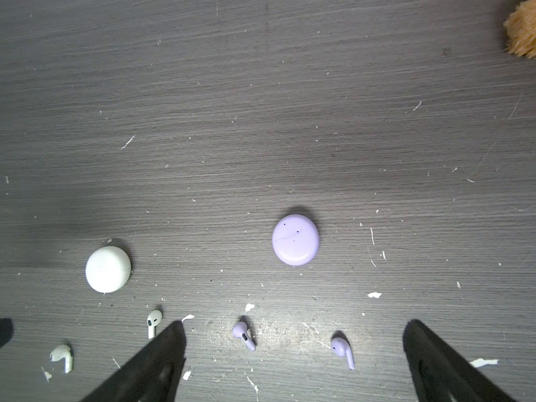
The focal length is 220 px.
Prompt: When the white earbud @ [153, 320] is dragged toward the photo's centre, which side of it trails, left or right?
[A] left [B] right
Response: A

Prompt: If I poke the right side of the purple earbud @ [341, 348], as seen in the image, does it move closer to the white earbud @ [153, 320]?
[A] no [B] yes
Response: B

